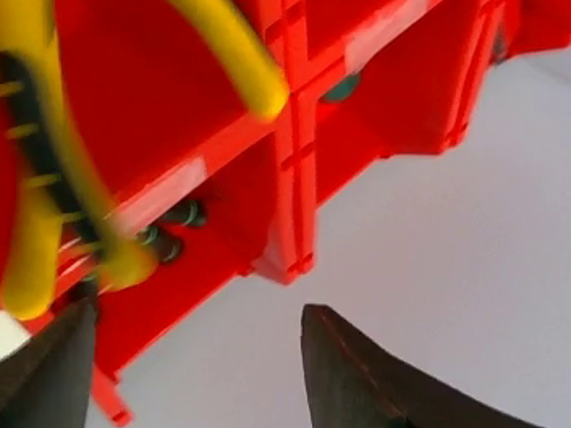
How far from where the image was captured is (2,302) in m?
0.171

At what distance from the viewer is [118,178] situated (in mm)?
194

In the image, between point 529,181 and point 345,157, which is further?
point 529,181

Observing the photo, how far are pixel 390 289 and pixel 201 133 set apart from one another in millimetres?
285

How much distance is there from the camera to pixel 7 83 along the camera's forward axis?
0.129m

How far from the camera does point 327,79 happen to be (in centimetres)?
23.4

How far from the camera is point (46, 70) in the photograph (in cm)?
13.2

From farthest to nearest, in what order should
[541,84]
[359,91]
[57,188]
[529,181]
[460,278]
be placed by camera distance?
[541,84], [529,181], [460,278], [359,91], [57,188]

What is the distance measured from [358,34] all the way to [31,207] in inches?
5.16

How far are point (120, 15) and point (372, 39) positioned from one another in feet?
0.304

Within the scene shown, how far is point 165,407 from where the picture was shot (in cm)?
41.6

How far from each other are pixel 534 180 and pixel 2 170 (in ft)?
1.374

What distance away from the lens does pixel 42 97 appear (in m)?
0.133

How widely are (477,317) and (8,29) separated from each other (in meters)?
0.386

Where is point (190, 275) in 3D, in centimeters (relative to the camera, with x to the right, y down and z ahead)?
(-5.5, 3.5, 35.9)

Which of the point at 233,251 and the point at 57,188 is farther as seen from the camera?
the point at 233,251

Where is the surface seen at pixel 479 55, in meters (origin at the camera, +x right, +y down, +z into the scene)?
(0.094, -0.078, 0.326)

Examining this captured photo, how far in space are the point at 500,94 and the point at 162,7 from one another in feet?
1.292

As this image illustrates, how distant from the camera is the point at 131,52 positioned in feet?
0.727

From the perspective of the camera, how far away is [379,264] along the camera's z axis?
1.538 feet

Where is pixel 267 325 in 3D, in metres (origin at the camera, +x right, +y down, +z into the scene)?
(-0.013, 0.078, 0.445)

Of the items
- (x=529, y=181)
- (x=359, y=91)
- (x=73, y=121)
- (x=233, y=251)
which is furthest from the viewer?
(x=529, y=181)
